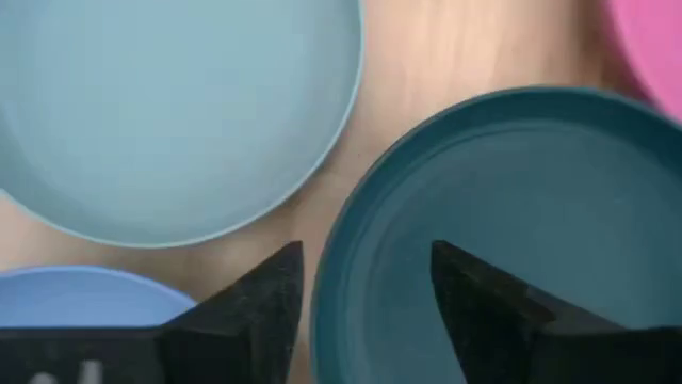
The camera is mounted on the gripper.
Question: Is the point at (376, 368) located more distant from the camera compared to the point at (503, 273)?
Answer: yes

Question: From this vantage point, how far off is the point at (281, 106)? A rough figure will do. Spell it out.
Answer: one hundred sixty-one millimetres

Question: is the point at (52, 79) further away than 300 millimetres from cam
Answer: no

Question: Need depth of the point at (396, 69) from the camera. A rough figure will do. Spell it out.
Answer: one hundred sixty-five millimetres

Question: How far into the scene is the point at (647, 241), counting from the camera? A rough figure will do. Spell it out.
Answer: one hundred sixty-one millimetres

